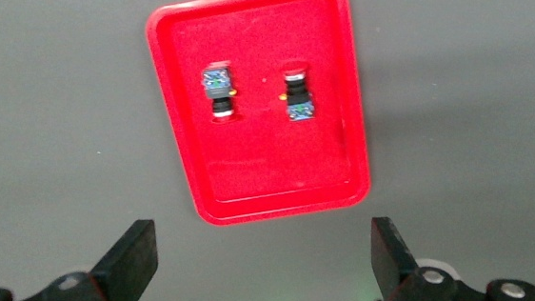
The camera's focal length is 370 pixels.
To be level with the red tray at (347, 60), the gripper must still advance 0.339 m.
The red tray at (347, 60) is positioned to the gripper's right.
